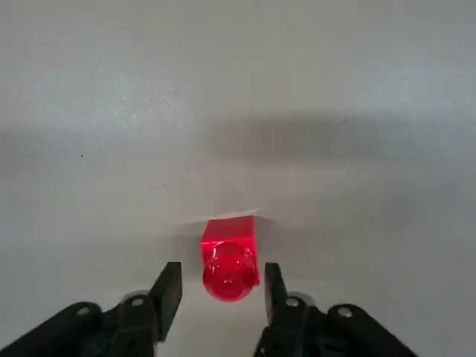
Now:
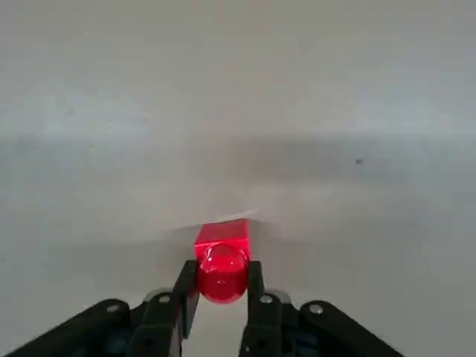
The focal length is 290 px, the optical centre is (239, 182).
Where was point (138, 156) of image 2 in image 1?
[310, 69]
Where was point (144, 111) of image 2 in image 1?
[319, 18]
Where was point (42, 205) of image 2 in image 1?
[207, 126]
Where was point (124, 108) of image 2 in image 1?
[298, 15]
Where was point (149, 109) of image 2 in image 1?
[325, 15]
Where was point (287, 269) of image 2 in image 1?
[457, 188]
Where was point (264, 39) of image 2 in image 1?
out of view
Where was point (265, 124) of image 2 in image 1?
[449, 27]
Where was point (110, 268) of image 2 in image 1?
[275, 191]
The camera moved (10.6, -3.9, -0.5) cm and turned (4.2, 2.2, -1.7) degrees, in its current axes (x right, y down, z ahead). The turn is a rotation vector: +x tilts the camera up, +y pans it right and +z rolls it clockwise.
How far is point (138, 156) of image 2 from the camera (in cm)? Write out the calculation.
Match in image 1: (310, 69)
Lens distortion: small
Without the rotation = (310, 69) rotated by (-4.2, -2.2, 1.7) degrees = (300, 96)
Shift in x = 300 - 138 = 162 px
Pixels from centre = 300 - 239 = 61 px
Depth = (focal length · move right - pixels from centre · move ahead) / shift = (290 · 10.6 - 61 · (-0.5)) / 162 = (3074 - (-30.5)) / 162 = 3104.5 / 162 = 19.2 cm
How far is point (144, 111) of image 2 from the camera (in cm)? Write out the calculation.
Match in image 1: (319, 18)
Lens distortion: small
Without the rotation = (319, 18) rotated by (-4.2, -2.2, 1.7) degrees = (309, 49)
Shift in x = 309 - 144 = 165 px
Pixels from centre = 309 - 239 = 70 px
Depth = (focal length · move right - pixels from centre · move ahead) / shift = (290 · 10.6 - 70 · (-0.5)) / 165 = (3074 - (-35)) / 165 = 3109 / 165 = 18.8 cm
